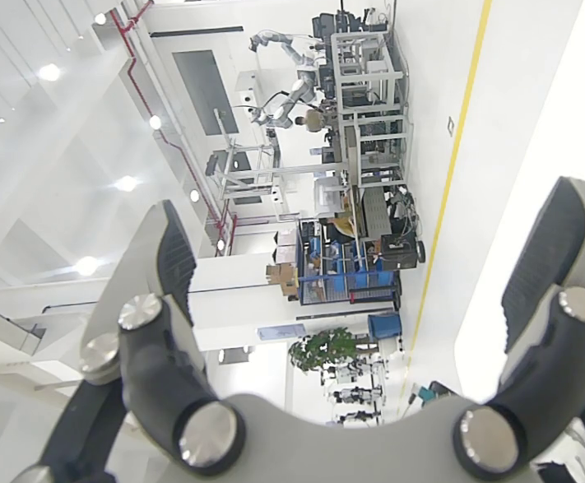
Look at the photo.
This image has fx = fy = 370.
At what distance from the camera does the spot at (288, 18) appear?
5.93 m
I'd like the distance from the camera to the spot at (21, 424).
5.98 m
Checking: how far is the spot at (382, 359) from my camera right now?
6.69 m
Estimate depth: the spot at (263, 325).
5.95 m
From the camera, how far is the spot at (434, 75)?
2.73 m
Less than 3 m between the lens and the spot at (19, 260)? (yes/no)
no
